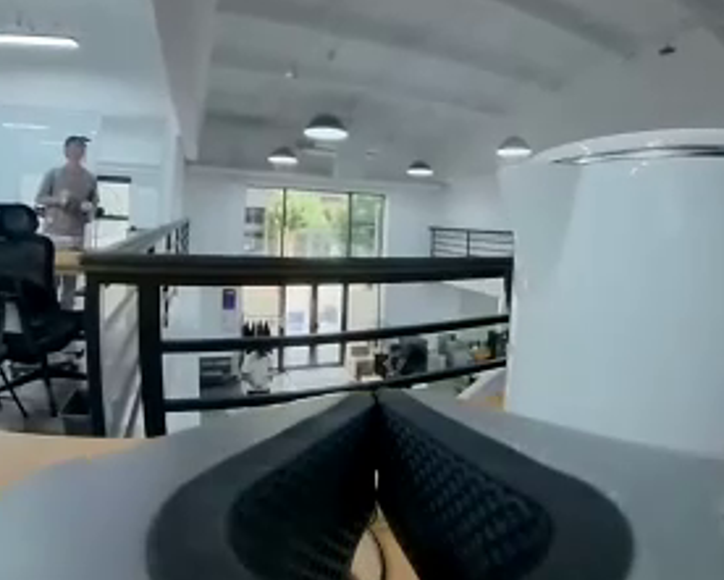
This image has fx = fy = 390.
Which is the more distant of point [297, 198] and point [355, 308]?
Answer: Point [355, 308].
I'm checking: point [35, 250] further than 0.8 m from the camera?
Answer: Yes.
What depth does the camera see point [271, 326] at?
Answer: 8.28 m.
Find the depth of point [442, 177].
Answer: 6.71 m.
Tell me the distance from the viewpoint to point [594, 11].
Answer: 3.42 m.
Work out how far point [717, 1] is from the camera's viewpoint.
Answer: 2.58 m.
